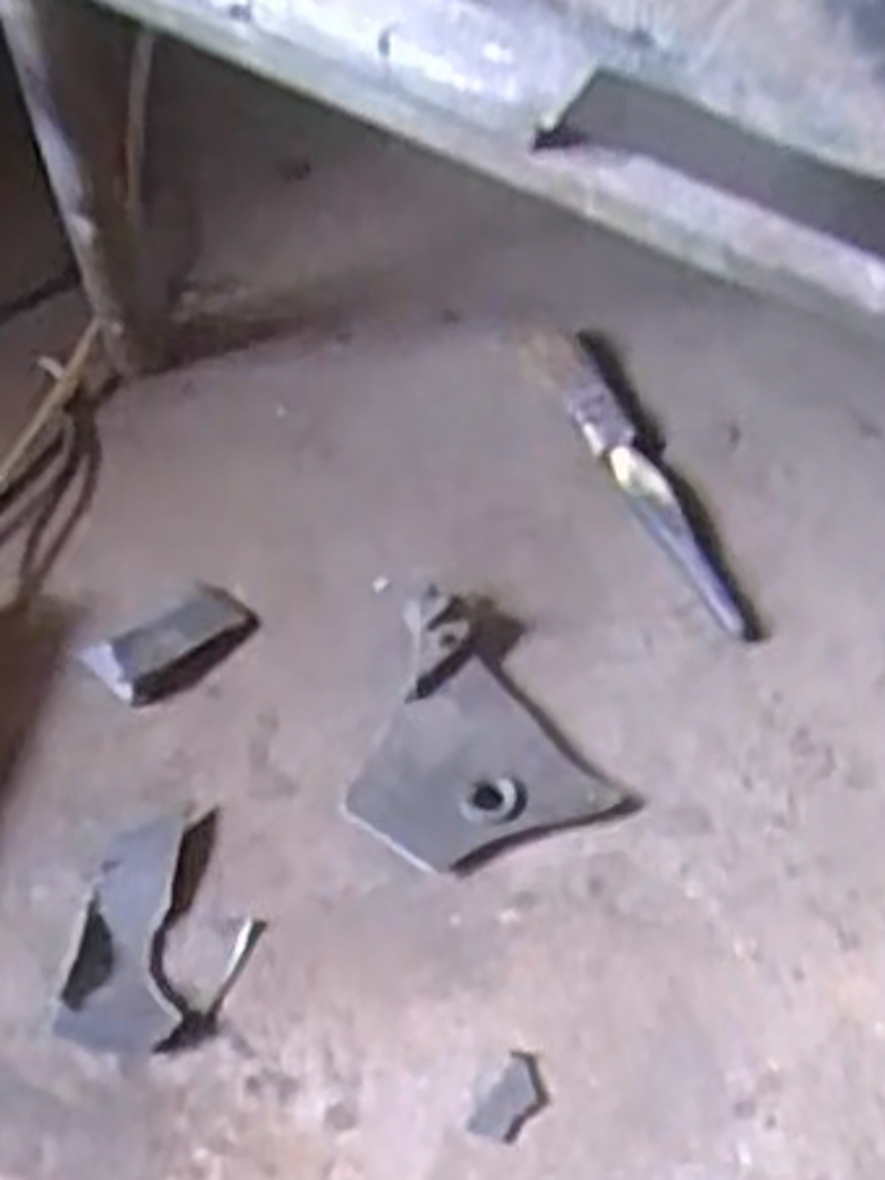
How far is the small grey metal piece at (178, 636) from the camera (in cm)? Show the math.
Edge pixels: (104, 684), (245, 605)
Physical span parallel to the image plane: about 6.7 cm
Apparent span = sqrt((245 - 104)^2 + (684 - 605)^2) = 162 px
Focal length: about 1680 px
Distance from the camera = focal length * physical span / apparent span = 1680 * 6.7 / 162 = 69.5 cm
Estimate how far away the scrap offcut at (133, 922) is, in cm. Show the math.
Edge pixels: (161, 816), (161, 1052)
Physical span parallel to the image plane: about 8.9 cm
Apparent span = 1052 - 816 = 236 px
Distance from the camera = focal length * physical span / apparent span = 1680 * 8.9 / 236 = 63.4 cm
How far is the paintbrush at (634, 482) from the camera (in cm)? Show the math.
Edge pixels: (537, 328), (754, 635)
Physical span parallel to the image plane: about 17.0 cm
Apparent span = sqrt((754 - 537)^2 + (635 - 328)^2) = 376 px
Distance from the camera = focal length * physical span / apparent span = 1680 * 17.0 / 376 = 76.0 cm
